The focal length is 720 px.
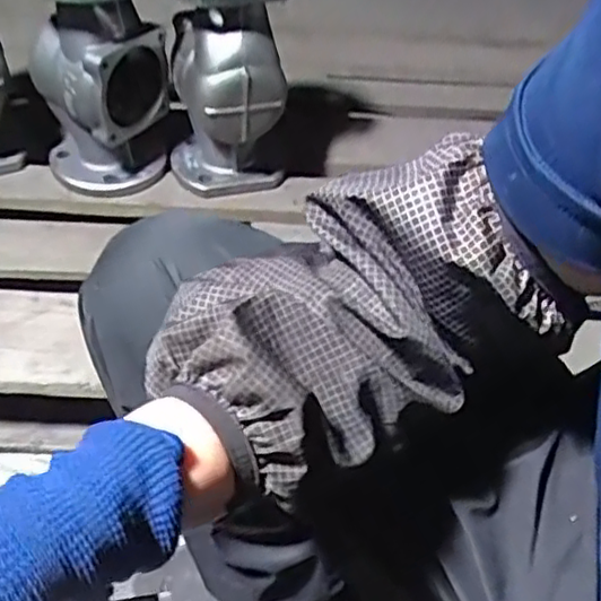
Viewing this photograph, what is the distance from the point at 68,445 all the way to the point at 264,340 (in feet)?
1.926

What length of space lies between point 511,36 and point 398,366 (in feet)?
3.781

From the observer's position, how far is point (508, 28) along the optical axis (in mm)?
1315

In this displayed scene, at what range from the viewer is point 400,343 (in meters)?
0.306

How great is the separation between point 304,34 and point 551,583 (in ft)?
3.072

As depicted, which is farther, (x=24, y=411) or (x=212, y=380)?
(x=24, y=411)

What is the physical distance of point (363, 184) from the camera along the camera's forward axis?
13.31 inches

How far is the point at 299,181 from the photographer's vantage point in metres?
0.984

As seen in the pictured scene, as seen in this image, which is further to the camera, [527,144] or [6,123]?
[6,123]

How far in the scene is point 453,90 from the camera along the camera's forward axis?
1.153 m

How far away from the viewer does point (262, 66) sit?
2.726 ft

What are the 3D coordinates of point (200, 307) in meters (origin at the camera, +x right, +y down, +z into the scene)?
(-0.044, 0.003, 0.309)

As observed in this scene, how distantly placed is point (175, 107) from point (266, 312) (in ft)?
2.734

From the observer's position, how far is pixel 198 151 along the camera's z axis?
0.969m

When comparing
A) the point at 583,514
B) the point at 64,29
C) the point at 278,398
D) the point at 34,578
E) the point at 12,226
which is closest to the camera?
the point at 34,578

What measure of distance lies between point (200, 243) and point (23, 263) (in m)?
0.500

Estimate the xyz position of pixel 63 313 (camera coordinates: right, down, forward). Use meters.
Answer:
(-0.264, 0.014, 0.784)

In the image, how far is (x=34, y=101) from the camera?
3.380ft

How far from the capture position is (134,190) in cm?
95.1

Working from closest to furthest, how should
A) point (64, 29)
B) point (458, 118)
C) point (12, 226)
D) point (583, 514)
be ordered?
point (583, 514), point (64, 29), point (12, 226), point (458, 118)

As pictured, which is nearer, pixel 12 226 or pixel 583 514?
pixel 583 514

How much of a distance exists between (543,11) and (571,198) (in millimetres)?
1213

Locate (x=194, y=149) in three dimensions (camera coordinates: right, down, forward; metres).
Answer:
(-0.144, -0.205, 0.972)
